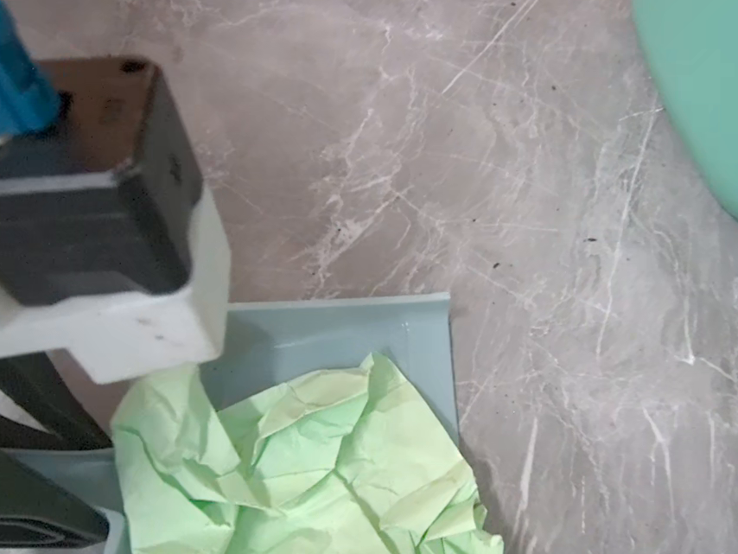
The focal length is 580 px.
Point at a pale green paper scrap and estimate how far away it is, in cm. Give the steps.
Position in the image: (312, 487)
Edges: (132, 548), (452, 441)
Apparent size = √((452 − 132)² + (548 − 441)²) = 337 px
Physical size ≈ 10.5 cm
Depth = focal length × physical size / apparent size = 580 × 10.5 / 337 = 18.1 cm
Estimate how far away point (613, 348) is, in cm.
23.0
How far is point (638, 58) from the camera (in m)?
0.299
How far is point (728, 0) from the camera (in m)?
0.210
